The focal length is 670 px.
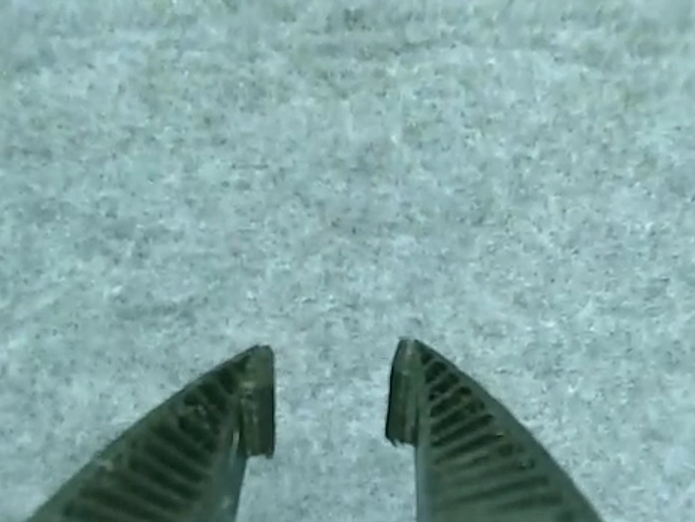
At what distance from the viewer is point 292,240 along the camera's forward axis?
169mm

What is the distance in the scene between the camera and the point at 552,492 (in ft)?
0.305

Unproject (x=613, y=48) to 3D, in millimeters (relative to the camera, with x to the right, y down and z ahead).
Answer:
(70, -56, 177)

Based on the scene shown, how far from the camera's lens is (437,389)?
0.116m

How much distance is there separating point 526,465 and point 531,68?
0.112m

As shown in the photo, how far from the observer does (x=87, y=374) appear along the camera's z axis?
16.4 cm

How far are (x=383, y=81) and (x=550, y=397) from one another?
0.296ft

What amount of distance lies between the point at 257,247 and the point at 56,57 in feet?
0.227

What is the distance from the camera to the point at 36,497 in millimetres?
163

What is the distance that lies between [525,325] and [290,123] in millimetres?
78

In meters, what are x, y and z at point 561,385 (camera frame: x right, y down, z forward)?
(0.054, 0.031, 0.173)

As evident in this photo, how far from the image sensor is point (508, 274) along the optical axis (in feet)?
0.567

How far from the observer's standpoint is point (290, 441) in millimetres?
167

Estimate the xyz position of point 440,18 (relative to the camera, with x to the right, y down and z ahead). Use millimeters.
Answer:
(24, -62, 172)

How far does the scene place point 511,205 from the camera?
0.569 ft

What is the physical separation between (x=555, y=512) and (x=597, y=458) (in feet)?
0.301

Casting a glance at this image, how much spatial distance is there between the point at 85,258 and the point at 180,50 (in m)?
0.057

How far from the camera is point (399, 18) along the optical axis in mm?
171
